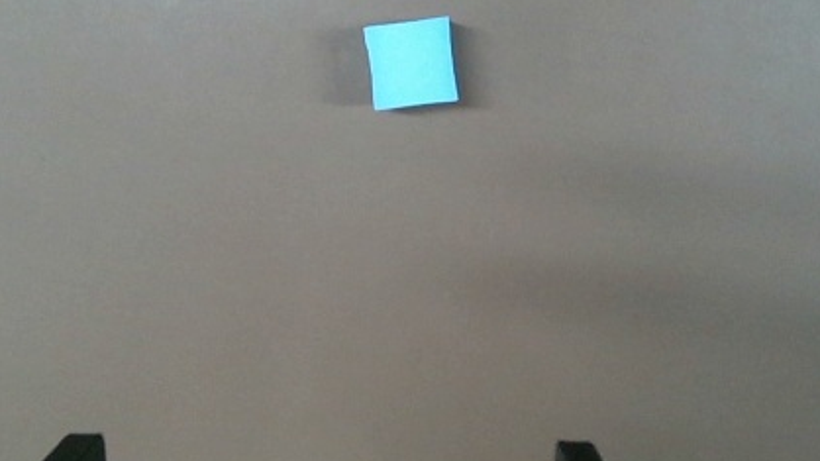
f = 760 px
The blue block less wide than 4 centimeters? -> no
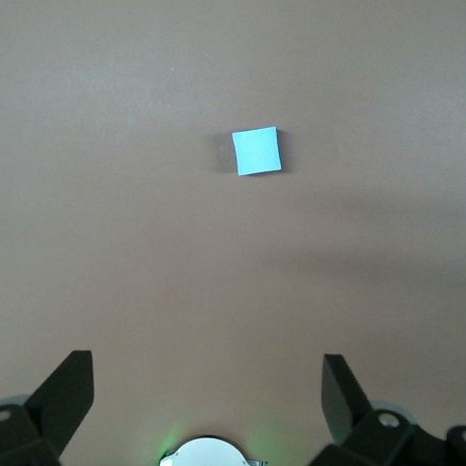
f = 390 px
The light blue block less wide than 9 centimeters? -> yes
